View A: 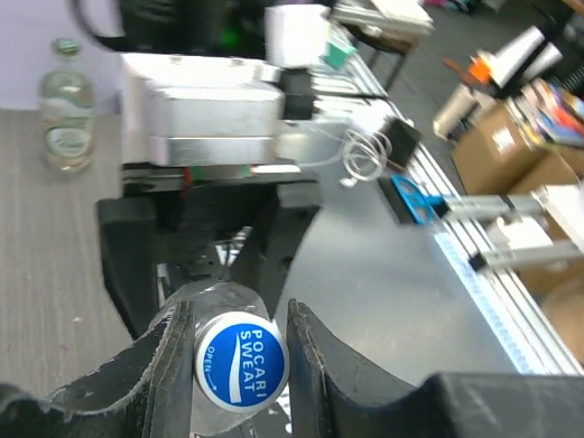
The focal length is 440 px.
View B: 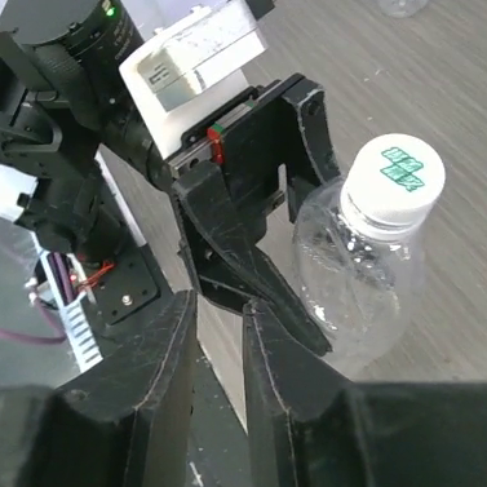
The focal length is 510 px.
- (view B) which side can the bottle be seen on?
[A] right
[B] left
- A
